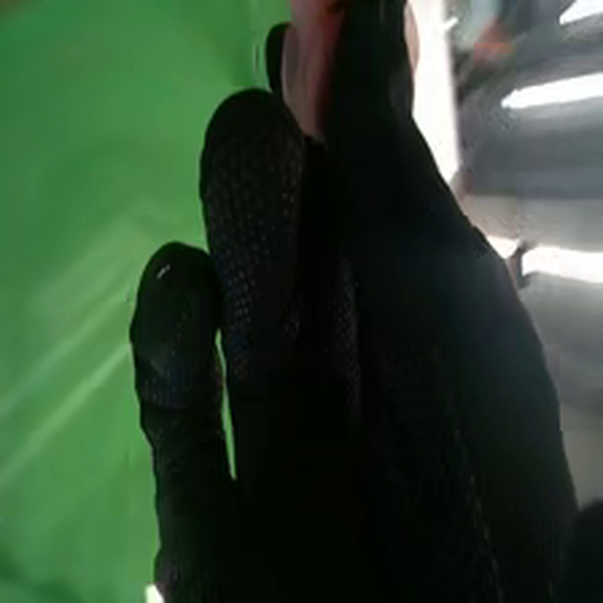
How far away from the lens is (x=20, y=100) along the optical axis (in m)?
0.306

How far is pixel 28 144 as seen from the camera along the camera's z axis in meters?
0.315

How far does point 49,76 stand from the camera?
12.47 inches

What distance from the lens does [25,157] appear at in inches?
12.45

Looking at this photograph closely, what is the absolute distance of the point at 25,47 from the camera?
302 millimetres
